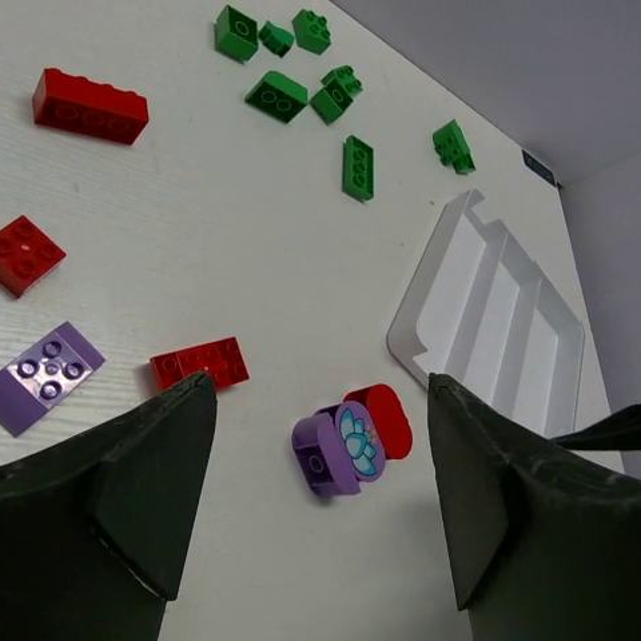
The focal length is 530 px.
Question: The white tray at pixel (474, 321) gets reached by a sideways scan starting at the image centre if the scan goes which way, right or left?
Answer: Right

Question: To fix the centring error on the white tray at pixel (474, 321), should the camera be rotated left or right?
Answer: Right

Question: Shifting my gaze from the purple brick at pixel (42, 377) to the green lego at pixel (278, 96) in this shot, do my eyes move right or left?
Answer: Right

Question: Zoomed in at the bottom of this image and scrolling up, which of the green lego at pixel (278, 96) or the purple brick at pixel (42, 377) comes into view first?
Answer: The purple brick

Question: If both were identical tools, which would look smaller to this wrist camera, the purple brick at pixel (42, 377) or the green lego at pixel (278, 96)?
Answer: The green lego

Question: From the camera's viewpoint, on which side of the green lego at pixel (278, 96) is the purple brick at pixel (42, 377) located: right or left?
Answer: Left

